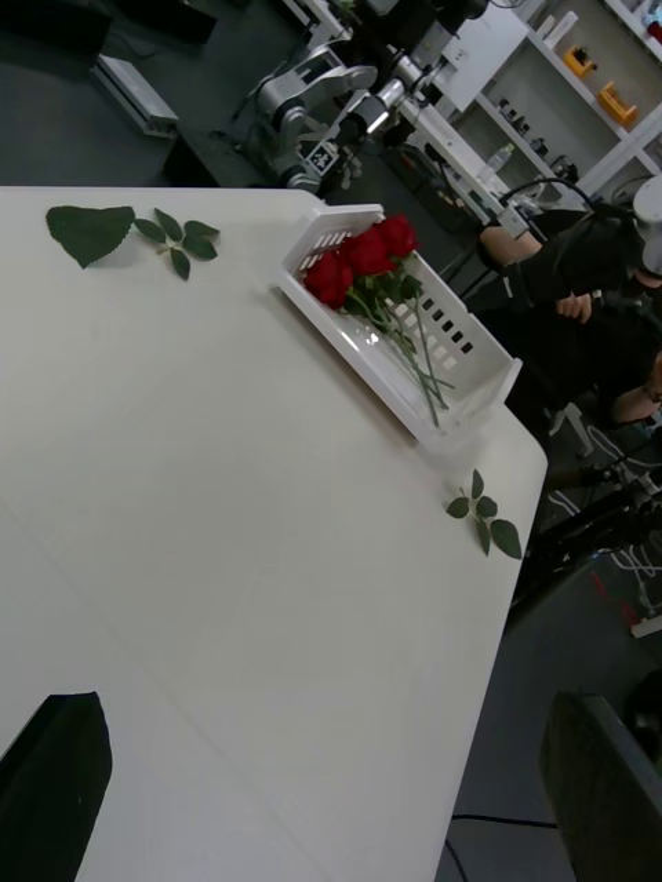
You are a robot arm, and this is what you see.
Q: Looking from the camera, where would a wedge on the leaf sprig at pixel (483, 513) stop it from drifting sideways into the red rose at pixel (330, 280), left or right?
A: Left
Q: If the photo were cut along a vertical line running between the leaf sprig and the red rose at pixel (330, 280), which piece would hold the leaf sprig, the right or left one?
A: Right
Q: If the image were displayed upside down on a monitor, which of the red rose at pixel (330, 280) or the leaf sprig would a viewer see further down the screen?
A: The red rose
